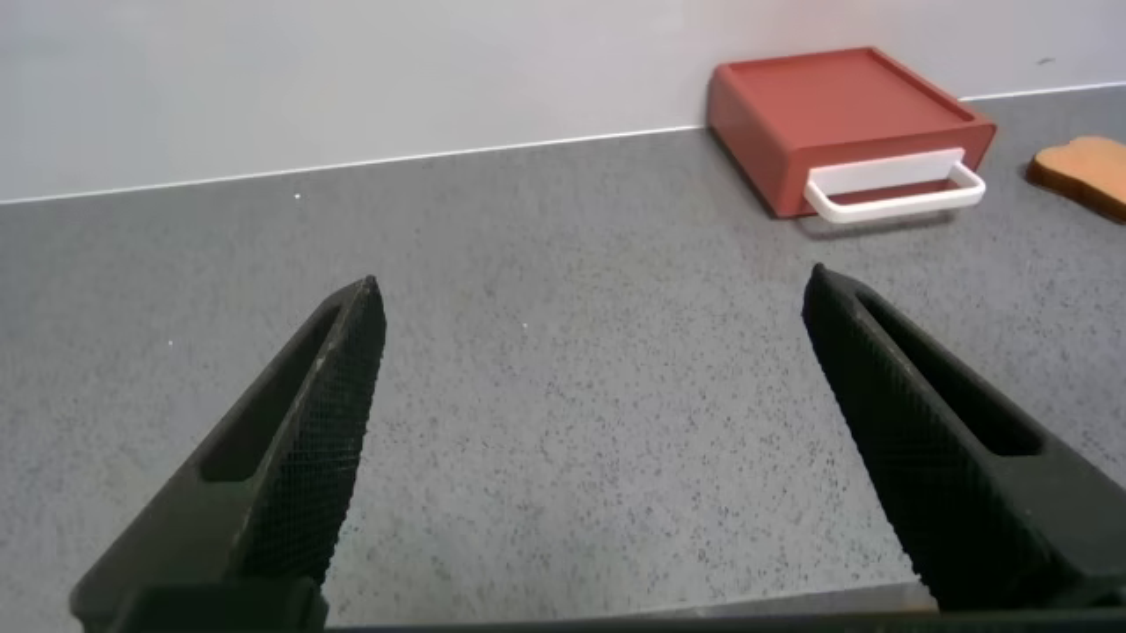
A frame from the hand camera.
Need to know how long the white handle at (936,166) is before moving on. Report lengths in centimeters. Format: JSON
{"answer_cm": 15.6}
